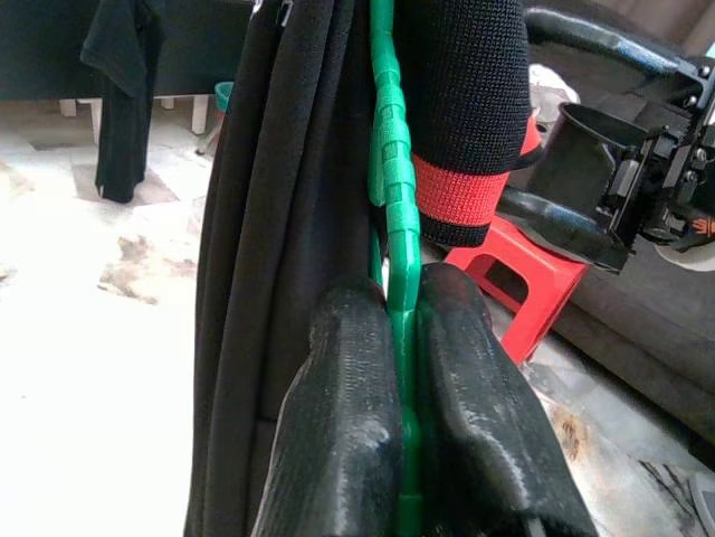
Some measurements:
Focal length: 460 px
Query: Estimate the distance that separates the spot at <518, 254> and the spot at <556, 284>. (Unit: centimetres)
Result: 11.0 centimetres
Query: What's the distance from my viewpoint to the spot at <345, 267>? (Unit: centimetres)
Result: 12.6 centimetres
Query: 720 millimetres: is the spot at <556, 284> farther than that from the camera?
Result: yes
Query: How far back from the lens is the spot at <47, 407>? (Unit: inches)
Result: 33.2 inches
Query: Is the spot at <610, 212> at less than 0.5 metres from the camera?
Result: yes
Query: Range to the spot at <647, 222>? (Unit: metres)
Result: 0.198 metres
